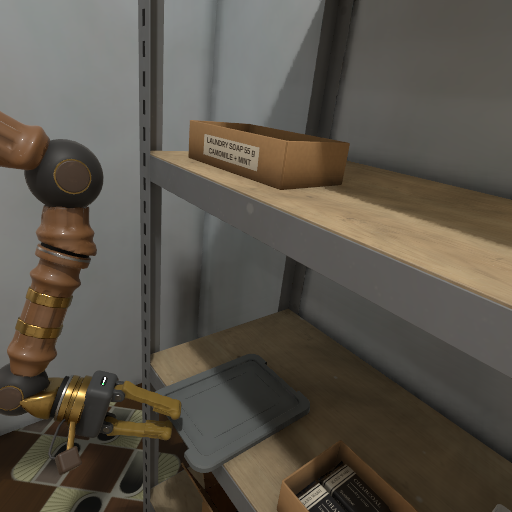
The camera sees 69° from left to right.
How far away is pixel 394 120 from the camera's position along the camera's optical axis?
2.211 feet

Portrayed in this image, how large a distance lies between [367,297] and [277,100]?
0.73 m

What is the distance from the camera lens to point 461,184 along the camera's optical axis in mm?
602

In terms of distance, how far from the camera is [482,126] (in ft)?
1.85

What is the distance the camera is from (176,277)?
1279 millimetres

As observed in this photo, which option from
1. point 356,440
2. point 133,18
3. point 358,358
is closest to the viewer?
point 356,440

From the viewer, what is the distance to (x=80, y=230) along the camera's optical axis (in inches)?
19.53

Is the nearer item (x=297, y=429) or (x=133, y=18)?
(x=297, y=429)

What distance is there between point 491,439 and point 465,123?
1.717ft

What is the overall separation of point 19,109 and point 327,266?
33.89 inches

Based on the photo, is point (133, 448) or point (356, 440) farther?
point (133, 448)

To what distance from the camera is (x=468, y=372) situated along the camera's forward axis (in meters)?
0.64

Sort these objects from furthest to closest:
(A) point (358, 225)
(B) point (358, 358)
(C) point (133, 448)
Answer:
(C) point (133, 448) > (B) point (358, 358) > (A) point (358, 225)

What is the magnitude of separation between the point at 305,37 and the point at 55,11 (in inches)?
21.64

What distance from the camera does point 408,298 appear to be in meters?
0.26

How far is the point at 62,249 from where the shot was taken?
1.601 ft

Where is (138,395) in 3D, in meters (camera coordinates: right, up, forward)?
(-0.169, -0.200, 0.535)

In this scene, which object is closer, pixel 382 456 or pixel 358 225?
pixel 358 225

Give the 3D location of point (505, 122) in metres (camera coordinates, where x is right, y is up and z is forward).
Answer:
(0.363, 0.194, 0.541)

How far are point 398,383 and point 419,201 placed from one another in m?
0.45

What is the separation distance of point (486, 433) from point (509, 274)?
51.8 cm

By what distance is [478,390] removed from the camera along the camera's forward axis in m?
0.63

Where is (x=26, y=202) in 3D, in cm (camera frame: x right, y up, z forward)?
(-56.5, 13.2, 91.7)
